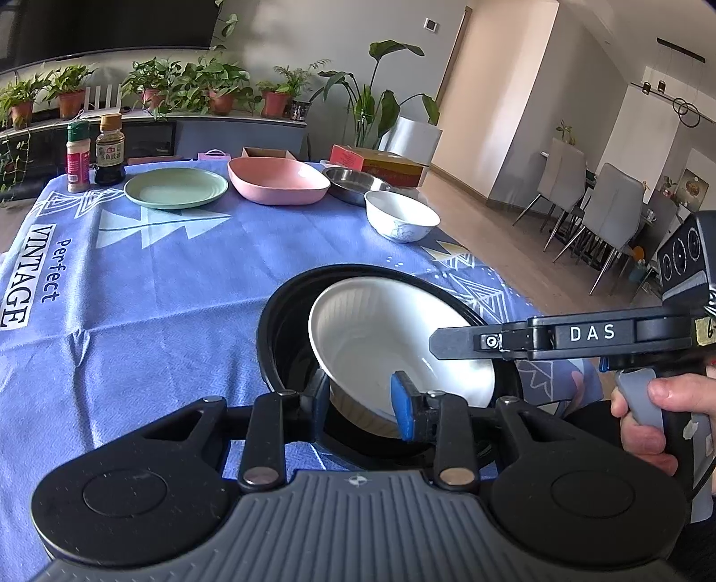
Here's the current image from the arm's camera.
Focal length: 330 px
How far does the camera sit from the point at (384, 62)? 1.54 m
How far off is the point at (206, 288) from the point at (234, 395)? 0.10 m
Which is nearer in depth, the point at (282, 25) or the point at (599, 215)? the point at (282, 25)
how far away is the point at (191, 238) from the camera in this shot 0.28 m
Which would the camera see as farther away: the point at (347, 117) or the point at (206, 288)? the point at (347, 117)
Please determine how far apart the point at (384, 62) and the point at (191, 238) are. 1.81 m
What's the distance to the point at (234, 395) from the camera position? 0.17 m
